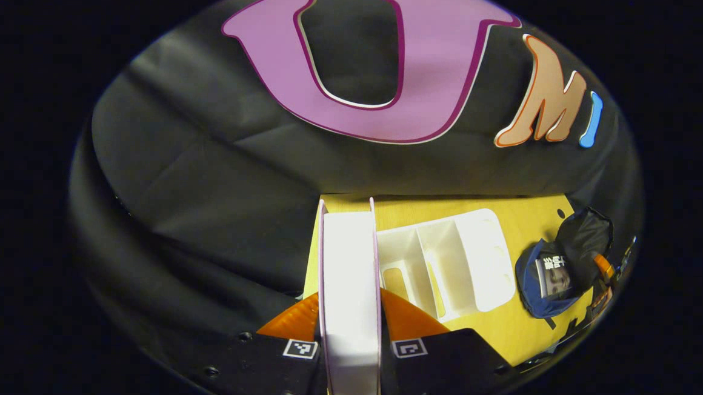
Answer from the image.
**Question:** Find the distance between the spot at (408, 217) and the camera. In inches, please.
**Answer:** Around 21.9 inches.

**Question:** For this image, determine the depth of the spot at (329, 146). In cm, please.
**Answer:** Around 31.6 centimeters.

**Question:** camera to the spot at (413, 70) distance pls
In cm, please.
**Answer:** Around 13.5 centimeters.

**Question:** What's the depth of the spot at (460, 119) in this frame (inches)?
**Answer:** Around 9.7 inches.

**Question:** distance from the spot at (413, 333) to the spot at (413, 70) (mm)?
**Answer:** Around 225 millimeters.

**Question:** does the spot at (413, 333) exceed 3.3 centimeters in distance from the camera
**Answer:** Yes.

